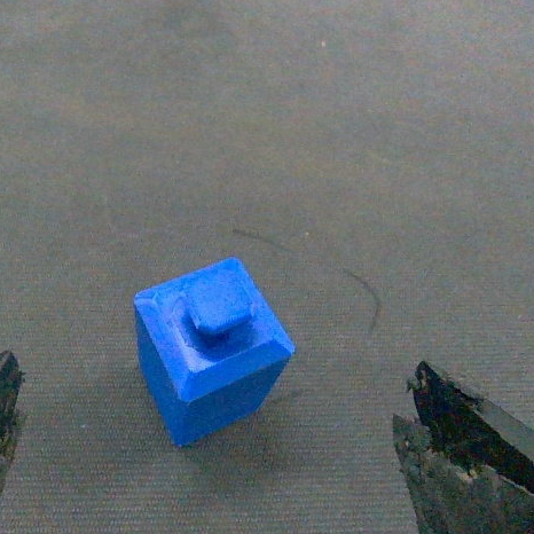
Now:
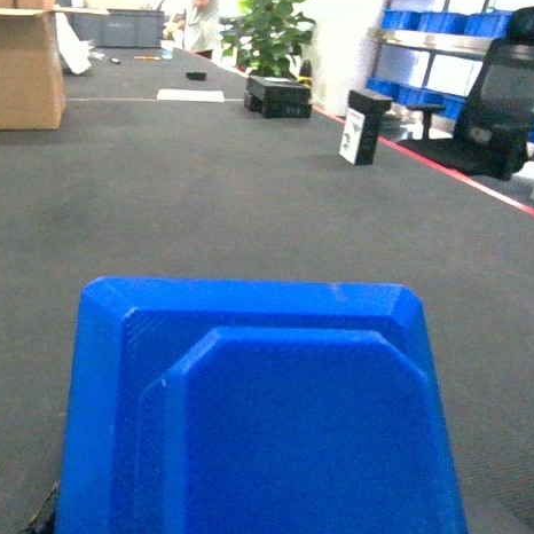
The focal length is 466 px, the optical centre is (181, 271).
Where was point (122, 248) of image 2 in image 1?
[276, 81]
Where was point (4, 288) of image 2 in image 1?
[102, 133]
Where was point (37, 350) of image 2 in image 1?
[157, 257]
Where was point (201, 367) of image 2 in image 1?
moved
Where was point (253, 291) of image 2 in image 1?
moved
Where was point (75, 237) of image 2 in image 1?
[204, 54]
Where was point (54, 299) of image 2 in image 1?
[178, 164]
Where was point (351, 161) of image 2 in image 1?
out of view
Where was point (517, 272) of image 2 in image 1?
out of view
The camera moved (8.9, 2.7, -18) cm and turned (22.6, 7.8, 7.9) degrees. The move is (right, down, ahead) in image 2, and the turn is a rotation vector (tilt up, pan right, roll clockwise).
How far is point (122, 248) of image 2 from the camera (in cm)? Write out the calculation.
In image 1: (276, 81)
Lens distortion: small
Without the rotation = (276, 81) rotated by (-22.6, -7.8, -7.9) degrees = (194, 270)
Disparity in x = 194 − 122 = 72 px
Pixels from centre = 194 − 181 = 13 px
Depth = (focal length × move right − pixels from centre × move ahead) / disparity = (466 × 8.9 − 13 × (-18)) / 72 = (4147.4 − (-234)) / 72 = 4381.4 / 72 = 60.9 cm
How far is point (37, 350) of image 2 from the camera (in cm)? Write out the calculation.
In image 1: (157, 257)
Lens distortion: small
Without the rotation = (157, 257) rotated by (-22.6, -7.8, -7.9) degrees = (100, 459)
Disparity in y = 459 − 350 = 109 px
Pixels from centre = 459 − 271 = 188 px
Depth = (focal length × move down − pixels from centre × move ahead) / disparity = (466 × 2.7 − 188 × (-18)) / 109 = (1258.2 − (-3384)) / 109 = 4642.2 / 109 = 42.6 cm
